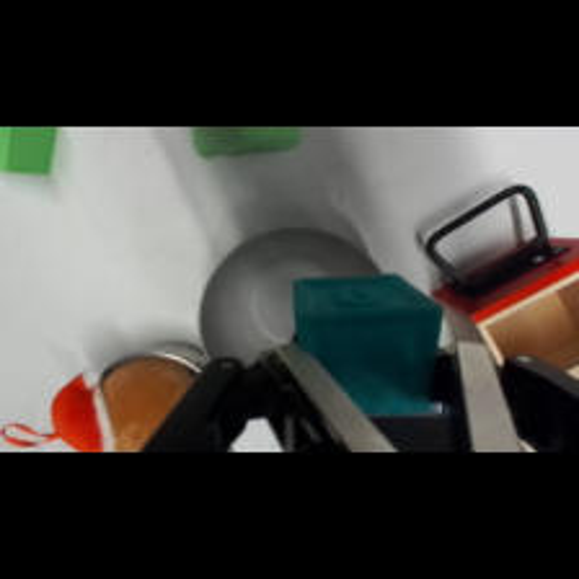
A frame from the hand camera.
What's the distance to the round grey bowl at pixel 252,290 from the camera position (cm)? 31.5
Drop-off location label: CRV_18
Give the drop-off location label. CRV_18
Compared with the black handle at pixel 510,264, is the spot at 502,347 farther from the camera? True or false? true
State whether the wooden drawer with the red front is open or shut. Open
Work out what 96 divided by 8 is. 12
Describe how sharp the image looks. Soft and slightly blurry
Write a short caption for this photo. Gripper holding a teal block
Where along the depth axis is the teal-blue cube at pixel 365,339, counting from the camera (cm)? 11.6
